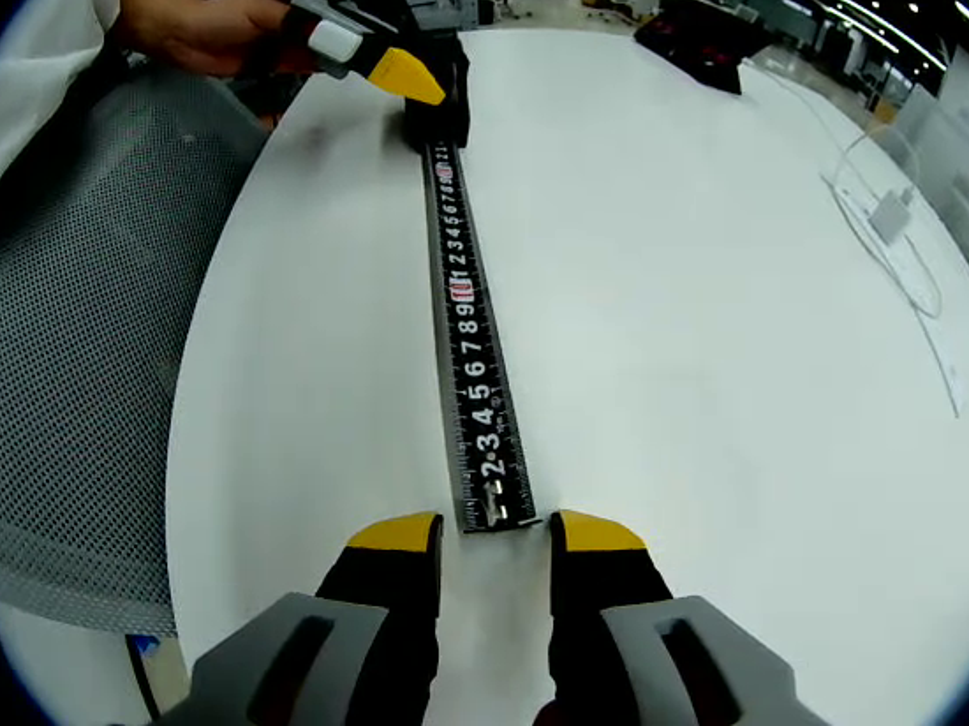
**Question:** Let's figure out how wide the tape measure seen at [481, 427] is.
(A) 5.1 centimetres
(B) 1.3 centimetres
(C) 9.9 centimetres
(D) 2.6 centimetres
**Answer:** D

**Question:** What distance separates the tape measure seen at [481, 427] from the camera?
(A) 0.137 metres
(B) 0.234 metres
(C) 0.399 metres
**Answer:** A

